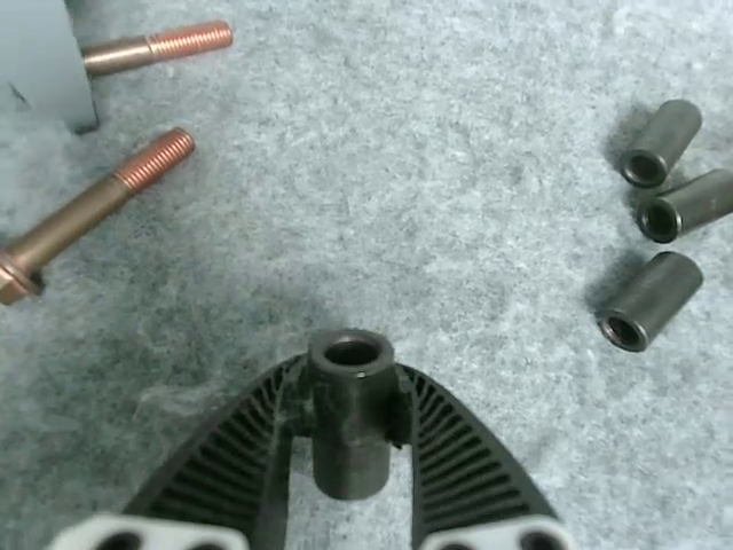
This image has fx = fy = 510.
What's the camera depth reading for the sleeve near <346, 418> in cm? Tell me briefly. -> It's about 10.7 cm away.
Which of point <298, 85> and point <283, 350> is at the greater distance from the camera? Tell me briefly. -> Point <298, 85> is farther.
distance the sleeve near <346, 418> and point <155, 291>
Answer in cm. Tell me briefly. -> I'd say 8.2 cm.
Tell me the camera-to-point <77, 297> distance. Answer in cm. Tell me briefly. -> About 15.2 cm.
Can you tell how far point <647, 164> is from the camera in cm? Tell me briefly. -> That's 19.3 cm.
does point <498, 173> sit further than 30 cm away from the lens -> No.
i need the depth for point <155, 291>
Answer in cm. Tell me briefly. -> 15.6 cm, roughly.
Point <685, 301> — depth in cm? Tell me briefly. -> Maybe 16.9 cm.
